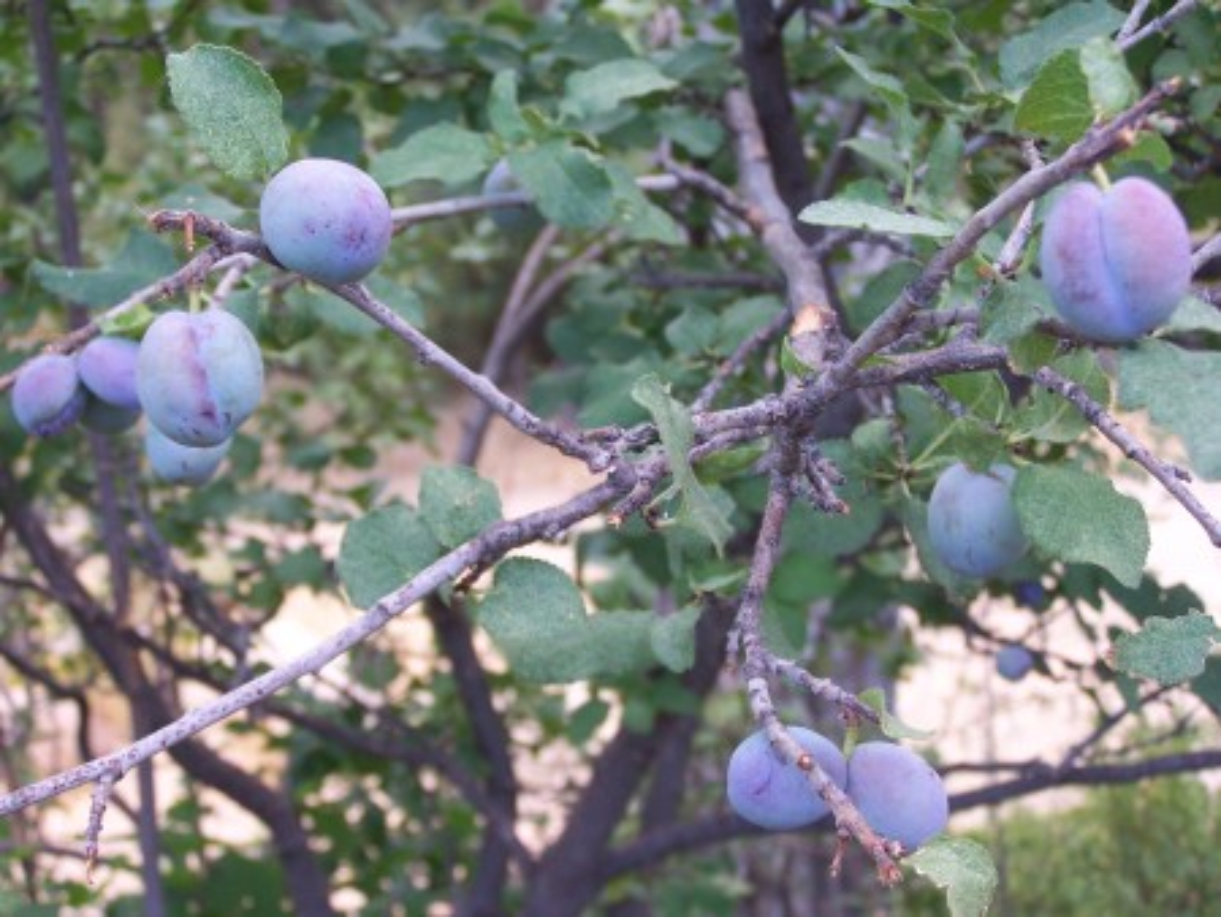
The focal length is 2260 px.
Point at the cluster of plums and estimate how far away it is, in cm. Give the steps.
Position in the image: (210, 343)
Edge pixels: (36, 435), (381, 191)
Span in the image = sqrt((381 - 36)^2 + (435 - 191)^2) = 423 px
Actual span: about 10.5 cm
Distance = focal length * actual span / span in the image = 2260 * 10.5 / 423 = 56.1 cm
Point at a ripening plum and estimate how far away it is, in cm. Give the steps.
Position in the image: (1116, 259)
Edge pixels: (1116, 183), (1116, 343)
Span in the image = 343 - 183 = 160 px
Actual span: about 3.4 cm
Distance = focal length * actual span / span in the image = 2260 * 3.4 / 160 = 48.0 cm
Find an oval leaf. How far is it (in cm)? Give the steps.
Position in the image: (875, 218)
Edge pixels: (804, 210), (953, 231)
Span in the image = sqrt((953 - 804)^2 + (231 - 210)^2) = 150 px
Actual span: about 3.5 cm
Distance = focal length * actual span / span in the image = 2260 * 3.5 / 150 = 52.7 cm
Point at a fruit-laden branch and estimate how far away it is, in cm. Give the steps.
Position in the image: (769, 663)
Edge pixels: (780, 435), (883, 880)
Span in the image = sqrt((883 - 780)^2 + (880 - 435)^2) = 457 px
Actual span: about 10.9 cm
Distance = focal length * actual span / span in the image = 2260 * 10.9 / 457 = 53.9 cm
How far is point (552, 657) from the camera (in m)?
0.711
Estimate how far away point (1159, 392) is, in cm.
52.2
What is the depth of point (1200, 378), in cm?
52.3
